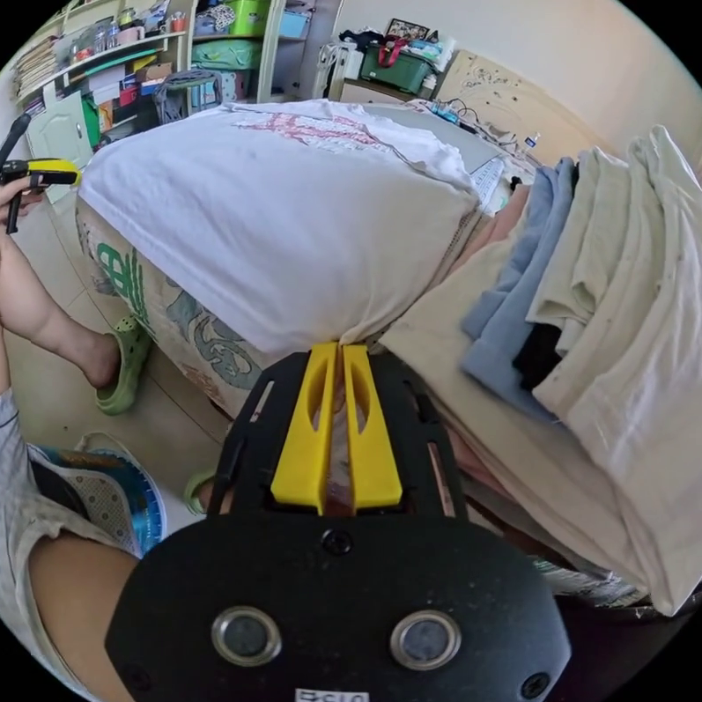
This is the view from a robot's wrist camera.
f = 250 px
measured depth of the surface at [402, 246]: 0.32 m
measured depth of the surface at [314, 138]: 0.46 m
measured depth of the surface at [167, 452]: 0.74 m
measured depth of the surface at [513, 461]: 0.18 m
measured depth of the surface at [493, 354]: 0.20 m
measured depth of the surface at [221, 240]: 0.28 m
